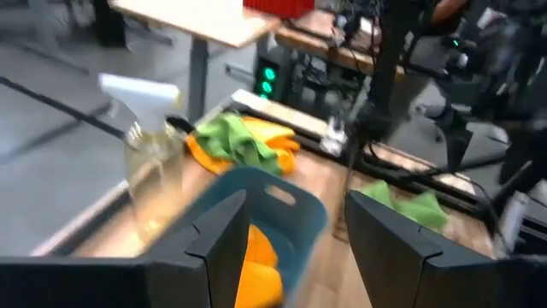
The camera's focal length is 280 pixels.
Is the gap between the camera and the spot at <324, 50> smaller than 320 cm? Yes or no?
Yes.
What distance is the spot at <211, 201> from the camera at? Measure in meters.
0.446 m.
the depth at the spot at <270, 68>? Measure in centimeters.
230.2 cm.
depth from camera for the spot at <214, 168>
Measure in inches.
23.9 in.
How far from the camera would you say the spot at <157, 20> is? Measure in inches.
55.9 in.
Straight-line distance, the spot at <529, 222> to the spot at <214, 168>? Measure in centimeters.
79.4 cm.
